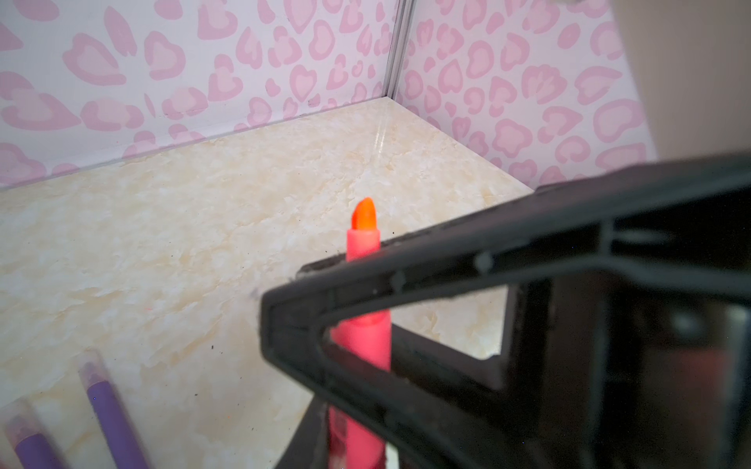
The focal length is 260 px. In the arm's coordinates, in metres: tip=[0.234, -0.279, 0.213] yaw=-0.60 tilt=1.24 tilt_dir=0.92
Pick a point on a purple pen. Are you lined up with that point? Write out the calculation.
Purple pen: at (108, 419)
Where the gripper would land if lowered vertically: (325, 460)
Gap right in the picture ≈ -0.187 m
Gap up in the picture ≈ 0.024 m
Picture right, in the arm's axes = (cos(yaw), sin(yaw)) = (cos(-0.60), sin(-0.60)) = (0.825, -0.565)
Picture up, in the arm's axes = (-sin(yaw), cos(yaw)) = (0.565, 0.825)
Move = gap right * picture right + gap up * picture up = -0.187 * (0.825, -0.565) + 0.024 * (0.565, 0.825) = (-0.141, 0.125) m
Goal = tip + move = (0.234, -0.279) + (-0.141, 0.125) = (0.093, -0.154) m
Distance to move = sqrt((-0.141)^2 + 0.125^2) = 0.188 m
Lined up (within 0.02 m)? 0.188 >= 0.02, so no
